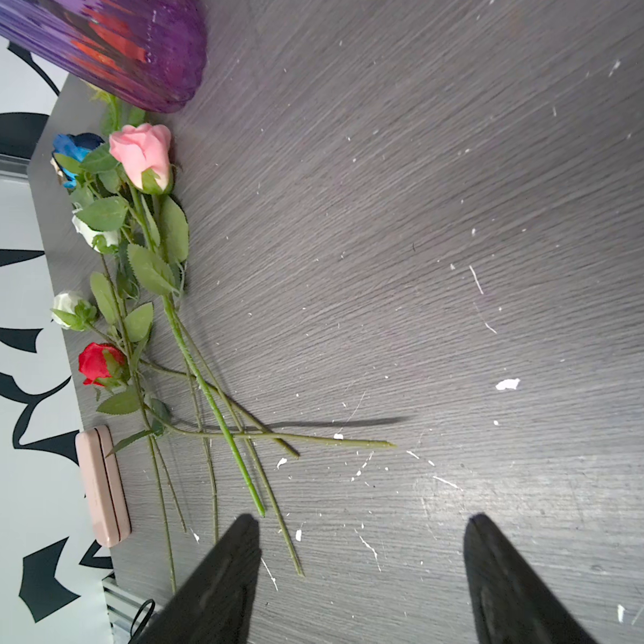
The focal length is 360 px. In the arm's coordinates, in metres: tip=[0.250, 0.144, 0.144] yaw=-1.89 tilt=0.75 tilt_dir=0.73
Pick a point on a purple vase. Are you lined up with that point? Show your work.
Purple vase: at (131, 45)
Spot straight below the gripper: (515, 399)
Gap right in the image: about -0.271 m
Gap up in the image: about 0.226 m
Image right, in the arm's axes = (cos(yaw), sin(yaw)) = (cos(-1.89), sin(-1.89)) = (-0.314, -0.949)
Image up, in the arm's axes = (-sin(yaw), cos(yaw)) = (0.949, -0.314)
Move = gap right * image right + gap up * image up = -0.271 * (-0.314, -0.949) + 0.226 * (0.949, -0.314) = (0.300, 0.186) m
Goal = tip + move = (0.250, 0.144) + (0.300, 0.186) = (0.550, 0.330) m
Distance to move = sqrt(0.300^2 + 0.186^2) = 0.353 m
Lined up (within 0.02 m)? 0.353 >= 0.02, so no
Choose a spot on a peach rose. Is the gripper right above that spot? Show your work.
Peach rose: at (138, 146)
Spot straight below the gripper: (515, 399)
Gap right in the image: about -0.332 m
Gap up in the image: about 0.176 m
Image right, in the arm's axes = (cos(yaw), sin(yaw)) = (cos(-1.89), sin(-1.89)) = (-0.314, -0.949)
Image up, in the arm's axes = (-sin(yaw), cos(yaw)) = (0.949, -0.314)
Move = gap right * image right + gap up * image up = -0.332 * (-0.314, -0.949) + 0.176 * (0.949, -0.314) = (0.271, 0.260) m
Goal = tip + move = (0.250, 0.144) + (0.271, 0.260) = (0.521, 0.404) m
Distance to move = sqrt(0.271^2 + 0.260^2) = 0.376 m
Lined up (within 0.02 m)? 0.376 >= 0.02, so no
